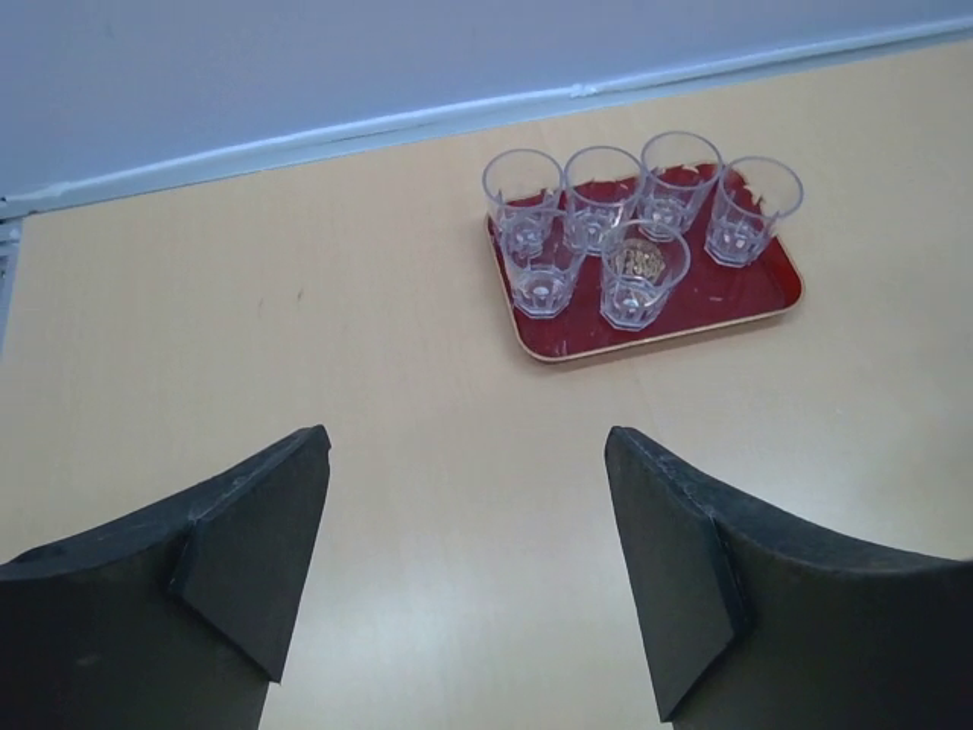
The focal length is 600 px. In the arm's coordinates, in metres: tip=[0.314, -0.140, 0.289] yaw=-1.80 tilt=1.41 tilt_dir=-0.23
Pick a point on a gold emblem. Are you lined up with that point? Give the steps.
Gold emblem: pixel (652, 260)
Going straight down, the gripper lands at: (496, 609)
Offset right in the picture ≈ 0.137 m
Offset up in the picture ≈ 0.275 m
Picture right, in the arm's axes = (cos(yaw), sin(yaw)) = (cos(-1.80), sin(-1.80)) = (-0.227, -0.974)
Picture up, in the arm's axes = (-sin(yaw), cos(yaw)) = (0.974, -0.227)
Move = offset right × picture right + offset up × picture up = 0.137 × (-0.227, -0.974) + 0.275 × (0.974, -0.227) = (0.237, -0.196) m
Goal = tip + move = (0.314, -0.140) + (0.237, -0.196) = (0.551, -0.336) m
Length of the move = √(0.237² + (-0.196)²) = 0.308 m
Lined up (within 0.02 m)? 0.308 ≥ 0.02, so no
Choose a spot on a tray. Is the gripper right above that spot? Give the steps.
Tray: pixel (754, 289)
Going straight down, the gripper lands at: (496, 609)
Offset right in the picture ≈ 0.218 m
Offset up in the picture ≈ 0.245 m
Picture right, in the arm's axes = (cos(yaw), sin(yaw)) = (cos(-1.80), sin(-1.80)) = (-0.227, -0.974)
Picture up, in the arm's axes = (-sin(yaw), cos(yaw)) = (0.974, -0.227)
Move = offset right × picture right + offset up × picture up = 0.218 × (-0.227, -0.974) + 0.245 × (0.974, -0.227) = (0.189, -0.268) m
Goal = tip + move = (0.314, -0.140) + (0.189, -0.268) = (0.503, -0.408) m
Length of the move = √(0.189² + (-0.268)²) = 0.328 m
Lined up (within 0.02 m)? 0.328 ≥ 0.02, so no
